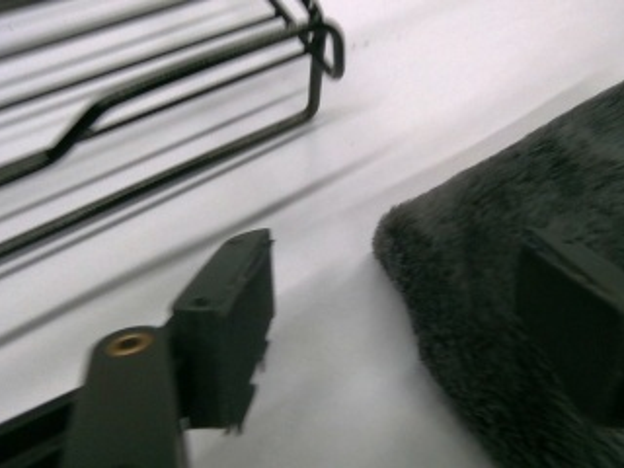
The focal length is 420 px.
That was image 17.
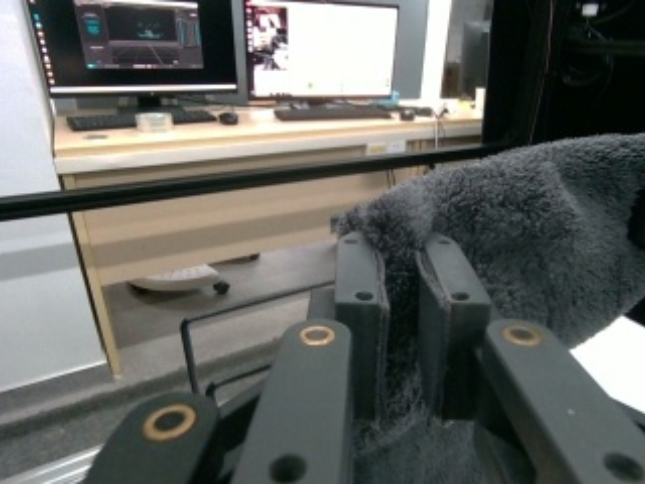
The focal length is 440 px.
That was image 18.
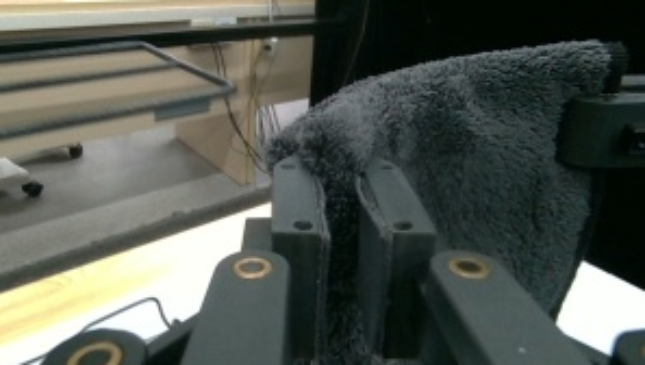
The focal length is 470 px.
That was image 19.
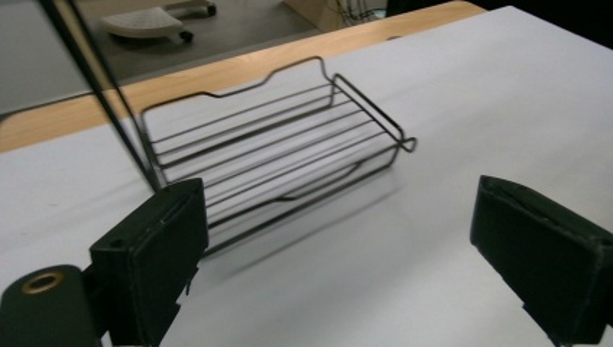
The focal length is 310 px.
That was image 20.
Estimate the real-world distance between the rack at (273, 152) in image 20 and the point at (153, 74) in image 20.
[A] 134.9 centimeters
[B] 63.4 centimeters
A
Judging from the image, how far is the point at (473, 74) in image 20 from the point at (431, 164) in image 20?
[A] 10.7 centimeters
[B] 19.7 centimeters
B
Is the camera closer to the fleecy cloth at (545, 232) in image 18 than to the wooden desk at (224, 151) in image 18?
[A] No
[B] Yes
B
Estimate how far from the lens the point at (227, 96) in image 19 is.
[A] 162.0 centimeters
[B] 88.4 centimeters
A
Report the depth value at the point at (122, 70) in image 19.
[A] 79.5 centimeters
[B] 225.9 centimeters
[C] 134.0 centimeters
C
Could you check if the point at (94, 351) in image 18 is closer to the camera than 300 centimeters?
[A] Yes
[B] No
A
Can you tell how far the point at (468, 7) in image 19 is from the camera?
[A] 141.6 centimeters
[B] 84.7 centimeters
A
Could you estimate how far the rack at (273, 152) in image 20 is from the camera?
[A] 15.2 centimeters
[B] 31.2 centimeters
B
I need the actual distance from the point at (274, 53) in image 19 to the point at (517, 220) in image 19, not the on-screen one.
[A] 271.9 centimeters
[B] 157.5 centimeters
B
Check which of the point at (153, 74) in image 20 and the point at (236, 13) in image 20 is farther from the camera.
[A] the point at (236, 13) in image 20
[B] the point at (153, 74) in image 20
A
